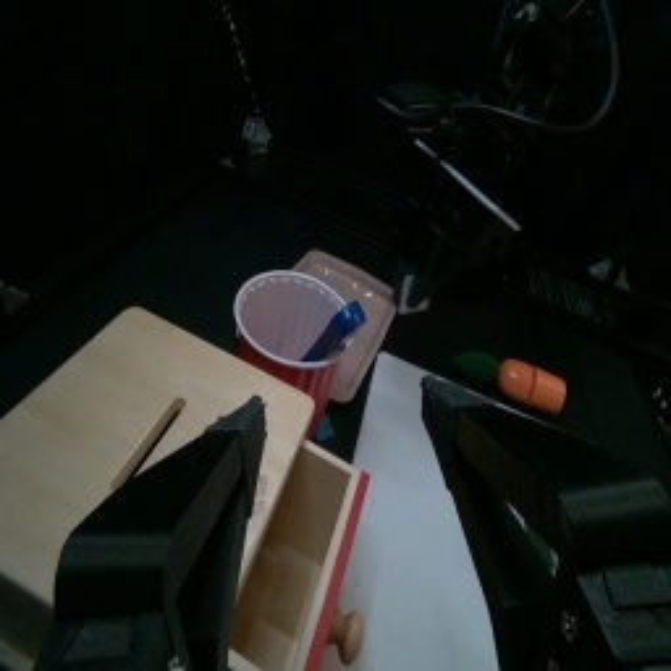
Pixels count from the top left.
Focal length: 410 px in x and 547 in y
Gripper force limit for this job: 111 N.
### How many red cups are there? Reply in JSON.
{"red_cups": 1}

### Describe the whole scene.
Two black gripper fingers reach over a dark table holding a light wooden box with an open, red-fronted drawer. Behind the box are a red cup with a white interior and a blue item inside, and a pinkish tray. A white sheet lies to the right, with an orange toy carrot near it and dark equipment in the background.

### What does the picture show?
A robot gripper's view of a dark tabletop with a wooden box and open drawer, a red cup, a pinkish tray, a white sheet and an orange toy carrot.

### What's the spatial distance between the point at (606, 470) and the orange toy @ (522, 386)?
around 439 millimetres

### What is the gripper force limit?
111 N

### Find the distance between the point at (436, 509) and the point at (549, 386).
around 212 millimetres

